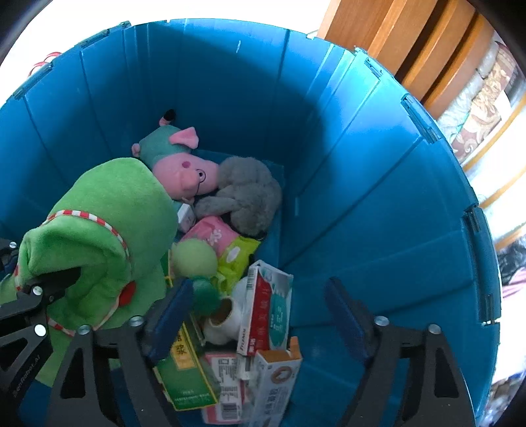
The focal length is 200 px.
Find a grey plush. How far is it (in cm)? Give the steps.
Position in the image: (249, 193)
Opposite edges: (230, 220), (258, 160)
Apparent size = sqrt((258 - 230)^2 + (220 - 160)^2) = 66 px
Real size ≈ 10.4 cm
Depth = focal length * real size / apparent size = 200 * 10.4 / 66 = 31.5 cm
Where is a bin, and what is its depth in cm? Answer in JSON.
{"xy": [380, 211], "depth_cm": 13.2}
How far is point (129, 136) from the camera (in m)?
0.28
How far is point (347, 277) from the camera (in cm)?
15.2
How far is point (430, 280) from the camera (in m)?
0.08
